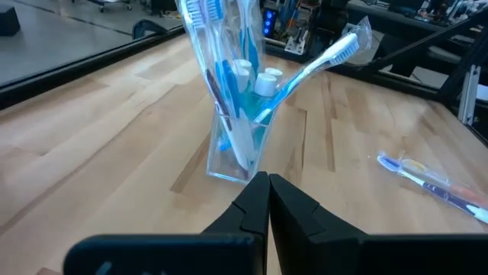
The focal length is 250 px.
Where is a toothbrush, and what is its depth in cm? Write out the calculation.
Location: (345, 48)
Endpoints: (261, 111), (357, 39)
Apparent size = √((357 - 261)² + (111 - 39)²) = 120 px
True size ≈ 11.6 cm
Depth = focal length · true size / apparent size = 250 · 11.6 / 120 = 24.2 cm
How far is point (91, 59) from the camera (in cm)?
41.4
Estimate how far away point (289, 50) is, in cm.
68.0
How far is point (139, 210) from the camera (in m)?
0.239
